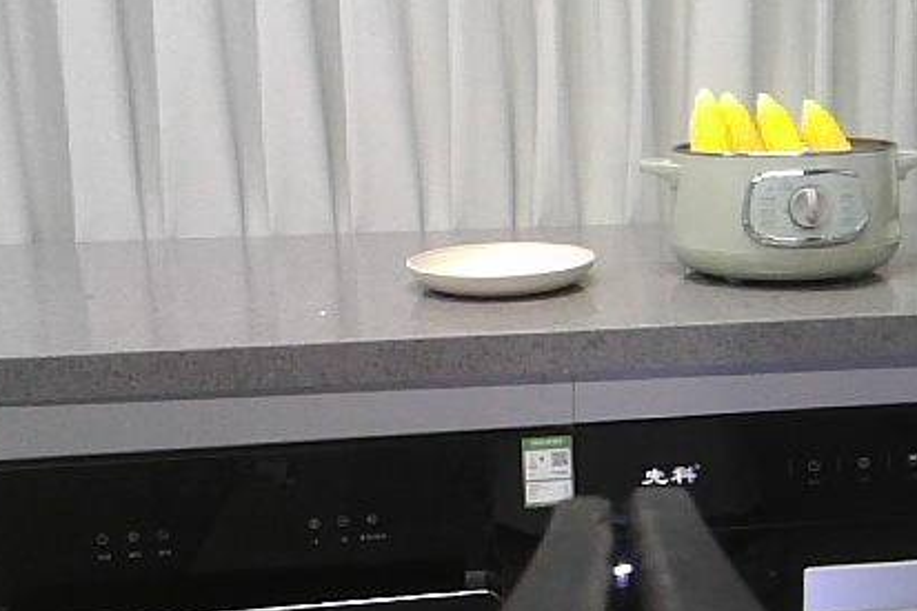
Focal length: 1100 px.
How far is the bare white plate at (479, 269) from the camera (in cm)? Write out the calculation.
Physical size ≈ 17.6 cm
Opposite edges: (409, 269), (587, 269)
Size in pixels = 587 − 409 = 178 px
Distance from the camera = focal length × physical size ÷ size in pixels = 1100 × 17.6 ÷ 178 = 108.8 cm
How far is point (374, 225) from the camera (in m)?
1.534
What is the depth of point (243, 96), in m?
1.508
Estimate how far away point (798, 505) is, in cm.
101.3
